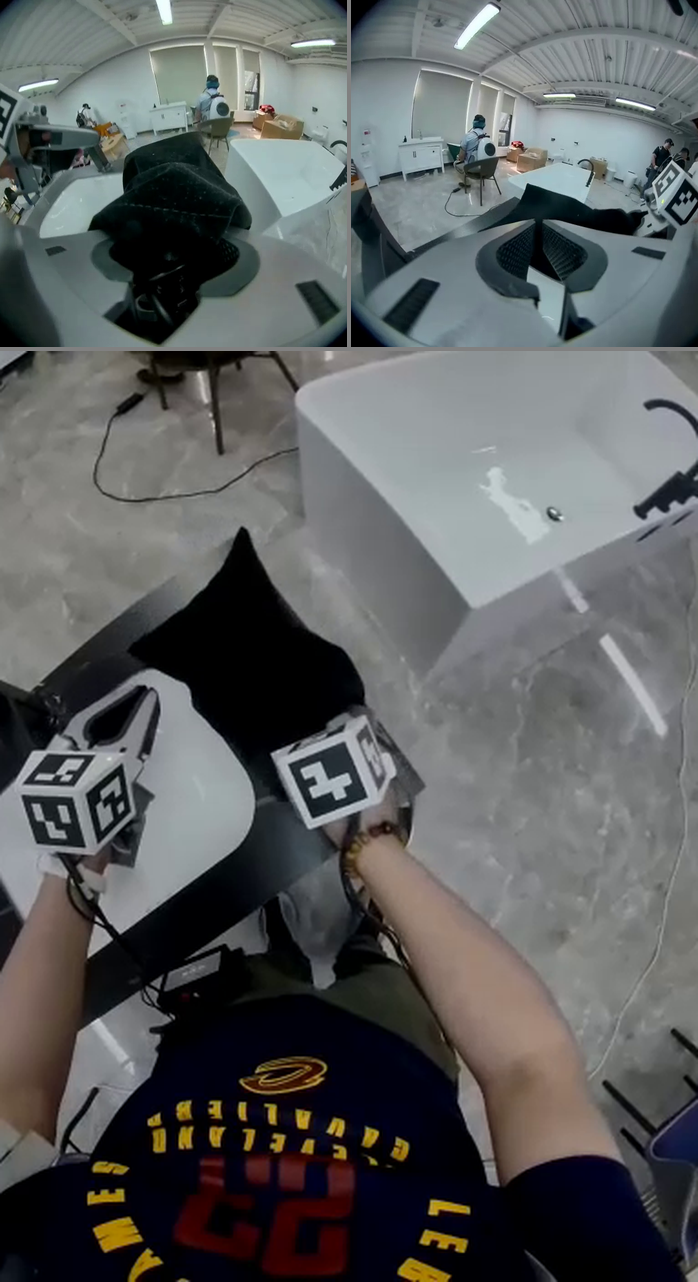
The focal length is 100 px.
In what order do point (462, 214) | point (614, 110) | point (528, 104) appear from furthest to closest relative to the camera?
point (528, 104) > point (614, 110) > point (462, 214)

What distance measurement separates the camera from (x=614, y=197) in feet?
6.312

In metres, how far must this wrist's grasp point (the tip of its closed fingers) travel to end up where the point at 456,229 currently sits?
0.284

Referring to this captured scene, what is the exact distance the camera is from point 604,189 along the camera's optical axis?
2.314 m

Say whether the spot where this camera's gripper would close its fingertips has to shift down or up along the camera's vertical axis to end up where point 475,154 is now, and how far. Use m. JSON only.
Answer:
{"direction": "up", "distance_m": 0.305}

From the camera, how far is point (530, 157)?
2.710 metres

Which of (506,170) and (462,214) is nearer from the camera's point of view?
(462,214)

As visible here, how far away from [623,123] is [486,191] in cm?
498.7

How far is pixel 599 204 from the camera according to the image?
1671mm

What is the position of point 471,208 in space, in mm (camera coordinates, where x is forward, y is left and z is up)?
(1375, 766, -493)

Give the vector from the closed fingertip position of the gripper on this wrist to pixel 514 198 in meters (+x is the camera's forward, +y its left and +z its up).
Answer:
(0.316, 0.067, -0.055)

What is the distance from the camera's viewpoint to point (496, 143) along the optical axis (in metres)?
3.867

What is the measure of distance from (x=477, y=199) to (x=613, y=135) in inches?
187.35

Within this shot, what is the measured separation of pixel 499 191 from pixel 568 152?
3.691 metres

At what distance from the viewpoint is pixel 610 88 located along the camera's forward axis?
159.1 cm

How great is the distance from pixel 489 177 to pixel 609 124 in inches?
178.01

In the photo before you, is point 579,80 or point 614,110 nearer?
point 579,80

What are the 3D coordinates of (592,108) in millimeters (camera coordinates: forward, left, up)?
(2956, -2480, 2491)

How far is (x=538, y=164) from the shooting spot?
2.816m

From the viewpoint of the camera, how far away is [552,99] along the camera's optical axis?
384.0cm

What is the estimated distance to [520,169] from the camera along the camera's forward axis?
115.84 inches

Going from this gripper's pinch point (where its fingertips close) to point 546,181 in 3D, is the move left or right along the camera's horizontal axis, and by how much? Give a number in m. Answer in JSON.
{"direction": "right", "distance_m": 0.216}

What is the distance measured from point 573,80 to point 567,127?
6.849ft

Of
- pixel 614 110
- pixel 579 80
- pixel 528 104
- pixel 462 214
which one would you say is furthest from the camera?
pixel 528 104

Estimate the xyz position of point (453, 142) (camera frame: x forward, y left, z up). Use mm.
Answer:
(2684, 2106, 876)

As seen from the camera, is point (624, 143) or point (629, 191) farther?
point (624, 143)

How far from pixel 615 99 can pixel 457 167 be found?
4.417 meters
